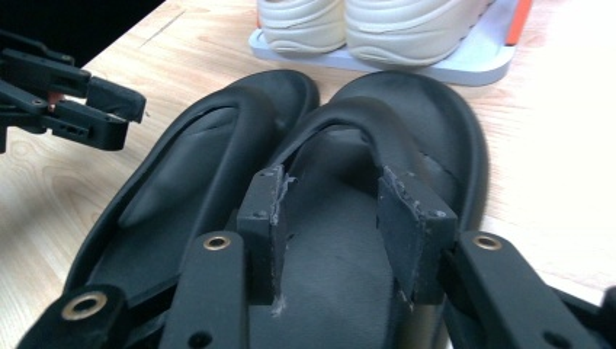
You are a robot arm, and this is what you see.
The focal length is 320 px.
The distance from the camera to the spot at pixel (468, 146) is 17cm.
The distance from the camera to the spot at pixel (500, 290) is 6cm.
The distance from the camera to the spot at pixel (169, 303) is 6cm.
The distance from the camera to the spot at pixel (520, 192) is 17cm.
The distance from the camera to the spot at pixel (47, 263) is 24cm.
The distance from the camera to the spot at pixel (424, 259) is 7cm.
The spot at pixel (581, 66) appears at a camera distance of 21cm.
The segment joining the spot at pixel (468, 146) and the spot at pixel (424, 259) has a length of 12cm.
